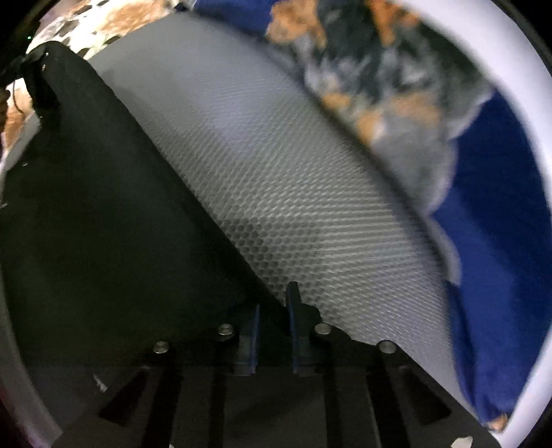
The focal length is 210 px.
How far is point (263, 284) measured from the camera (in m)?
0.120

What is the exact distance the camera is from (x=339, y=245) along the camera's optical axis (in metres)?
0.144

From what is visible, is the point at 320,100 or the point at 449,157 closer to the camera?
the point at 449,157

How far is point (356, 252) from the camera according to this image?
0.143 m

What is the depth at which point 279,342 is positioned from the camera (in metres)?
0.108

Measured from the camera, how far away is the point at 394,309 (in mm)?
135

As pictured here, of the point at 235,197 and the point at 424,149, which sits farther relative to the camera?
the point at 235,197

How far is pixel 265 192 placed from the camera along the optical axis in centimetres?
15.0

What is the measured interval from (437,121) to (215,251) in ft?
0.528

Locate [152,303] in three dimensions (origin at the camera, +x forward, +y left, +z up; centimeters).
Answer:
(10.8, 7.4, -4.3)

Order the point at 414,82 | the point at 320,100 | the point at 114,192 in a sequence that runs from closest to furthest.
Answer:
1. the point at 414,82
2. the point at 114,192
3. the point at 320,100

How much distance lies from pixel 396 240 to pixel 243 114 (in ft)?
0.541

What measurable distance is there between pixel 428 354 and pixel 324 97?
0.811 ft

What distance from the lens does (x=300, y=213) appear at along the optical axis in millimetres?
147

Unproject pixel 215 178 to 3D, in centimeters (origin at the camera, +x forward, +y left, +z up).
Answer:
(15.0, 4.4, 4.1)

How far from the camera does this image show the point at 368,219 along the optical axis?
14.9 cm

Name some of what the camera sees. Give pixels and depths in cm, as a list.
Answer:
- pants (104,224): 11.3 cm

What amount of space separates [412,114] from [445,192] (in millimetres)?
54
